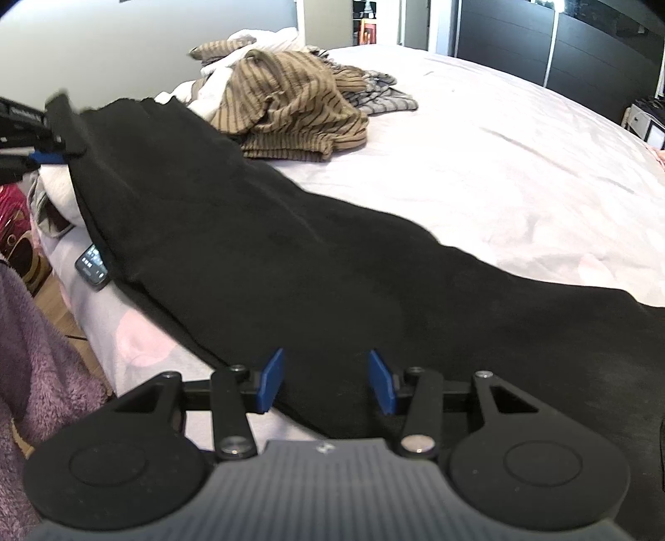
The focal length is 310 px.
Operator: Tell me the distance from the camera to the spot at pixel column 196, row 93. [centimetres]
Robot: 48.6 centimeters
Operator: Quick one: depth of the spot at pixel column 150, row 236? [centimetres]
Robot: 24.5 centimeters
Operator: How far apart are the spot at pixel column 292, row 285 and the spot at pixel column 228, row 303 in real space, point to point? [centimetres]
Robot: 4.9 centimeters
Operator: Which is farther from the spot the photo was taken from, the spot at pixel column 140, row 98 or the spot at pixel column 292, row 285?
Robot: The spot at pixel column 140, row 98
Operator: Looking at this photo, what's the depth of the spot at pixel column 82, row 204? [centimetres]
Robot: 23.0 centimeters
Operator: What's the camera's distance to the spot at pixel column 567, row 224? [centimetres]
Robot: 31.3 centimeters
